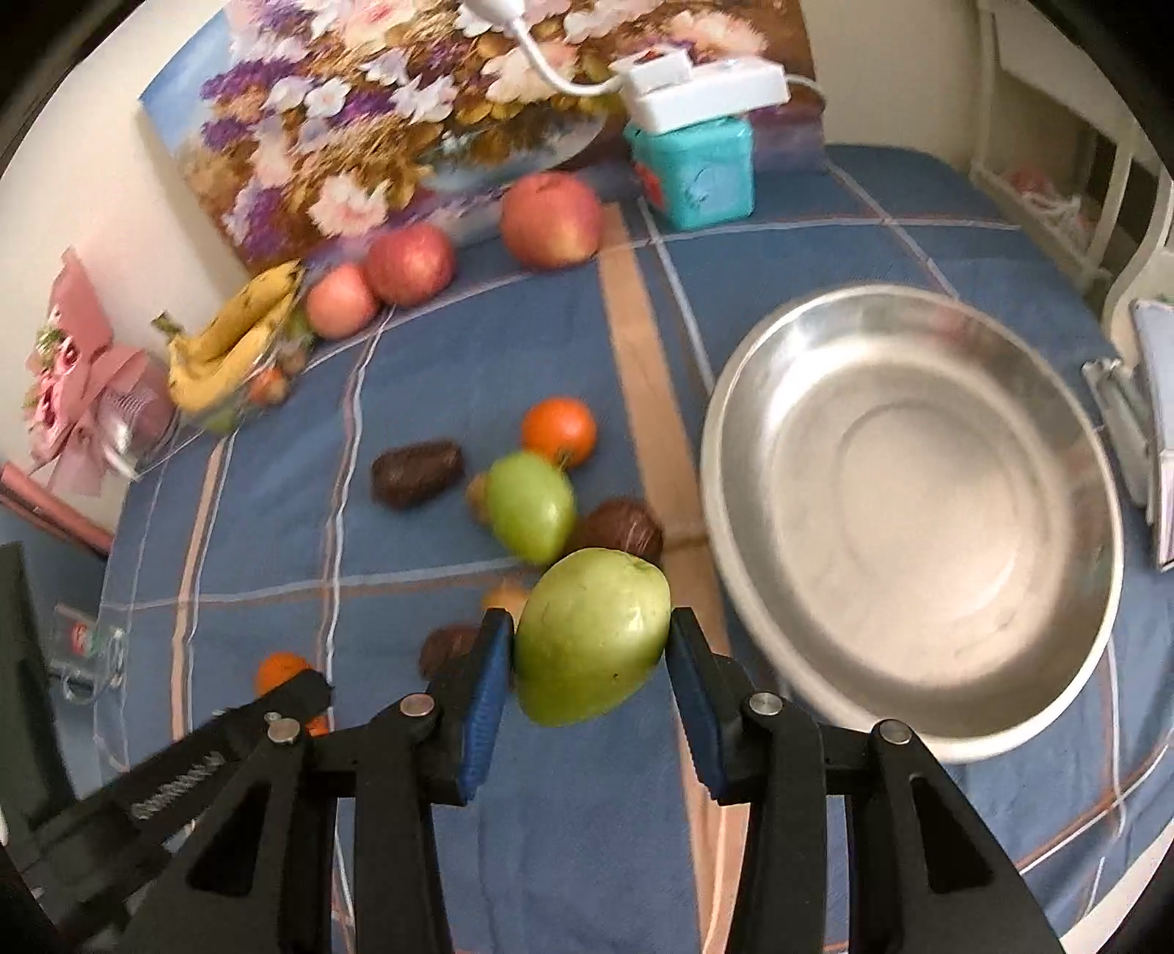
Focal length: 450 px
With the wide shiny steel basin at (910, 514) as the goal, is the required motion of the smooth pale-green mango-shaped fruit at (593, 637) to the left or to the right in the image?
Right
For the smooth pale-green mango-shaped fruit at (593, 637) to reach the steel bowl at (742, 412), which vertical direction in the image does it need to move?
Up
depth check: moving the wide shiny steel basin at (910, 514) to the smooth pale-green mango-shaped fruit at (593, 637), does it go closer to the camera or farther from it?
Closer
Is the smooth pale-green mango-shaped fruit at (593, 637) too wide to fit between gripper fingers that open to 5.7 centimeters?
No
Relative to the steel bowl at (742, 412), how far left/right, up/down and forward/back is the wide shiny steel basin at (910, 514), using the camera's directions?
Right by 8.2 centimeters, then down by 4.6 centimeters, then back by 1.9 centimeters
